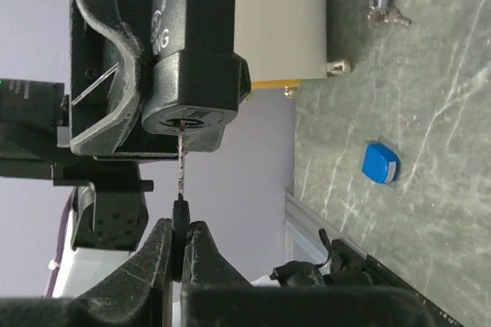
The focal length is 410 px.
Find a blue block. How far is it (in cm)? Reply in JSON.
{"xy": [379, 162], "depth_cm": 51.0}
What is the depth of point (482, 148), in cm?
38.7
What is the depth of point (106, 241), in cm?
34.2
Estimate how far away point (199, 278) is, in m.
0.09
